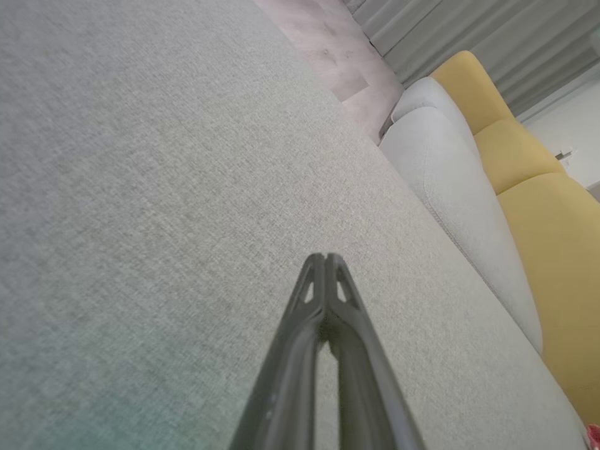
The nearer to the camera, of point 66,393 and point 531,152, is point 66,393.
From where the picture was taken, point 459,173 is about 83 cm away.
The range offset of point 214,262 beyond point 284,344 is 7 cm.
Comparing point 515,84 with point 489,106, the object at greater depth is point 515,84.
distance from point 459,173 to point 214,262 is roughly 86 cm
The distance of point 66,393 from point 515,84 is about 388 cm.
